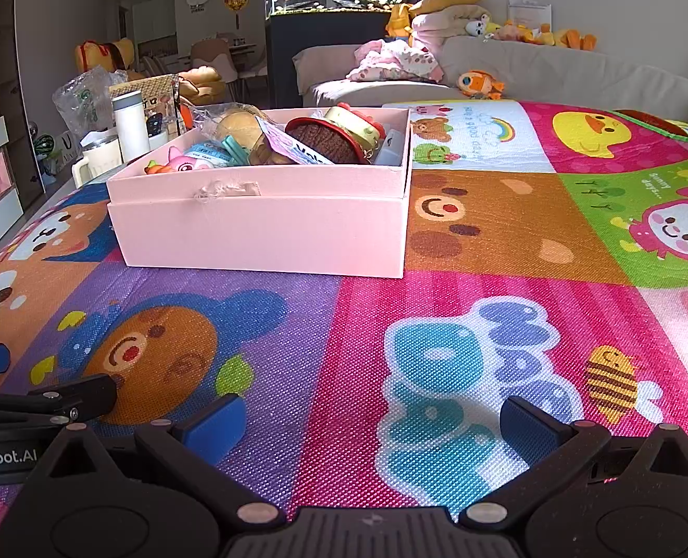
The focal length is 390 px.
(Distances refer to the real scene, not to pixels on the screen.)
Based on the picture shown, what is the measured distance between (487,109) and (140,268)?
45.2cm

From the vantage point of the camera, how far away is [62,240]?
12.11 inches

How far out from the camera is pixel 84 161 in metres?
0.644

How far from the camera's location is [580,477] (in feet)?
0.194

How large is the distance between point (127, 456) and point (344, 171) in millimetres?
160

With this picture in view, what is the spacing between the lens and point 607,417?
13.4cm

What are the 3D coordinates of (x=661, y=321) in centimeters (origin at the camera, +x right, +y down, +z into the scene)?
(19.6, 2.2, 18.0)

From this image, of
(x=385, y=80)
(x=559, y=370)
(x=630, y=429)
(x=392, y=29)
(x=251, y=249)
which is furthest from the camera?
(x=392, y=29)

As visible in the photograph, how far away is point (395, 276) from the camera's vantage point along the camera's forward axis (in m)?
0.225

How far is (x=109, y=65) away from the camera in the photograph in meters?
1.820

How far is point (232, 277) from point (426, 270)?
0.392 feet

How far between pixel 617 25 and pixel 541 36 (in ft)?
1.114

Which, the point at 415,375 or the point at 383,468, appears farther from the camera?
the point at 415,375

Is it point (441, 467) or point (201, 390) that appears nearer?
point (441, 467)

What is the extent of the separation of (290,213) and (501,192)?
0.216 m

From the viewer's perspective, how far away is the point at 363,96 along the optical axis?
4.619ft

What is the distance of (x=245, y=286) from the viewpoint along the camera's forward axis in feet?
0.748

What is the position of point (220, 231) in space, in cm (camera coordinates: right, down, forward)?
(-7.5, -2.9, 22.4)

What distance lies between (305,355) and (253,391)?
31 mm

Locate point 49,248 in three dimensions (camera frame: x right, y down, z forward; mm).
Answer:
(-286, -35, 296)

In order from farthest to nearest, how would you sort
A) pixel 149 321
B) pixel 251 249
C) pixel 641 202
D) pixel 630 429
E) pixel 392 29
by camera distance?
pixel 392 29
pixel 641 202
pixel 251 249
pixel 149 321
pixel 630 429

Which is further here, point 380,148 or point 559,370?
point 380,148

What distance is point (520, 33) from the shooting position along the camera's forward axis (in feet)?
4.156
